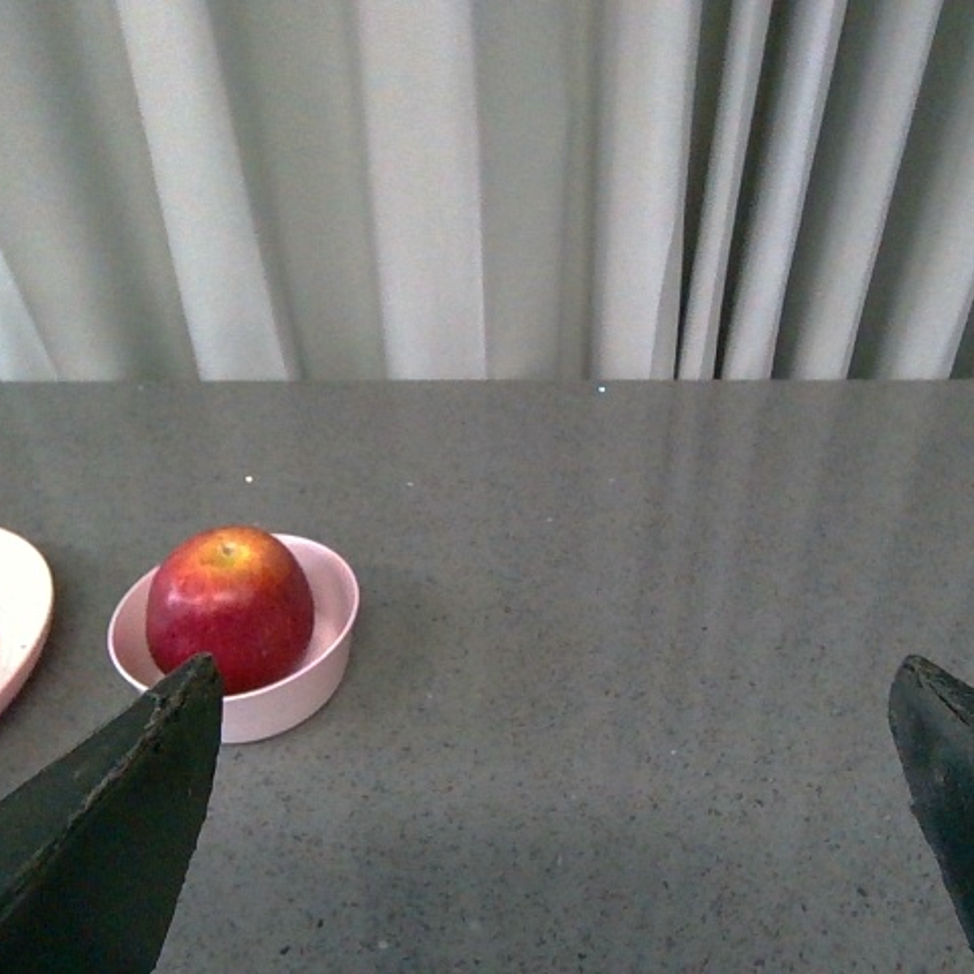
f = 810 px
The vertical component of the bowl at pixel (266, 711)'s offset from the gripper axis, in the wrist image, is 20 centimeters down.
